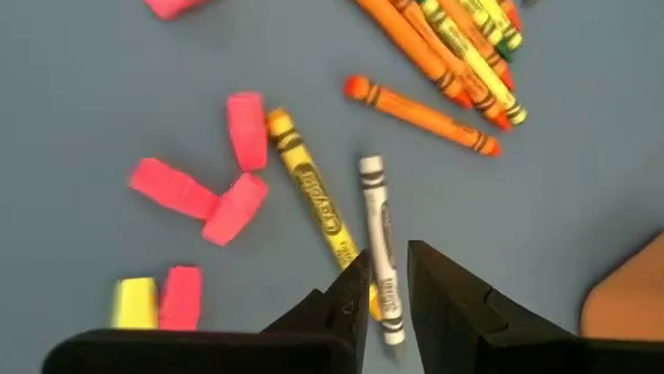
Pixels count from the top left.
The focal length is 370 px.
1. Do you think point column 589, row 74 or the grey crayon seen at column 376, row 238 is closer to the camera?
The grey crayon seen at column 376, row 238.
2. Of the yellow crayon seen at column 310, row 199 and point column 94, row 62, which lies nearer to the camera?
Point column 94, row 62.
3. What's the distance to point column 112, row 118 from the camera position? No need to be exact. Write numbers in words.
Eleven centimetres.
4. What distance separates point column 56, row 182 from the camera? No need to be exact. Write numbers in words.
Ten centimetres.
